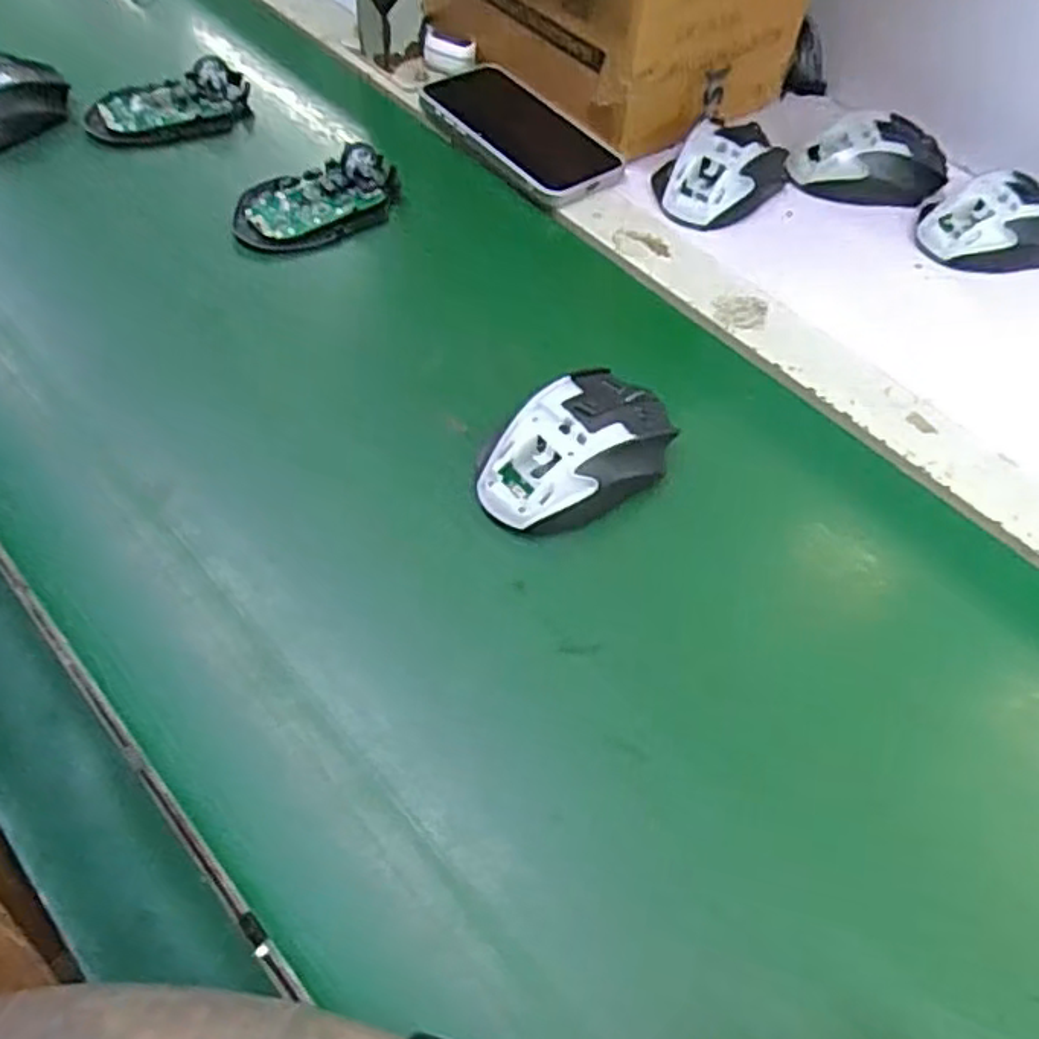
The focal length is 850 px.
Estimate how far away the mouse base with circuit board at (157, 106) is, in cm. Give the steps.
Opposite edges: (94, 140), (248, 82)
Real span ≈ 12.0 cm
Apparent span = sqrt((248 - 94)^2 + (140 - 82)^2) = 165 px
Distance = focal length * real span / apparent span = 850 * 12.0 / 165 = 61.8 cm
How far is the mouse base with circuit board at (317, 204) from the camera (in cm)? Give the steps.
Opposite edges: (236, 240), (396, 168)
Real span ≈ 11.7 cm
Apparent span = sqrt((396 - 236)^2 + (240 - 168)^2) = 175 px
Distance = focal length * real span / apparent span = 850 * 11.7 / 175 = 56.8 cm
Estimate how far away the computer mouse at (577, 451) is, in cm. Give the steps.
Opposite edges: (480, 506), (660, 400)
Real span ≈ 11.2 cm
Apparent span = sqrt((660 - 480)^2 + (506 - 400)^2) = 209 px
Distance = focal length * real span / apparent span = 850 * 11.2 / 209 = 45.6 cm
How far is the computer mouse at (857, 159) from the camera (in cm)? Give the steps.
Opposite edges: (787, 159), (948, 166)
Real span ≈ 12.0 cm
Apparent span = sqrt((948 - 787)^2 + (166 - 159)^2) = 161 px
Distance = focal length * real span / apparent span = 850 * 12.0 / 161 = 63.4 cm
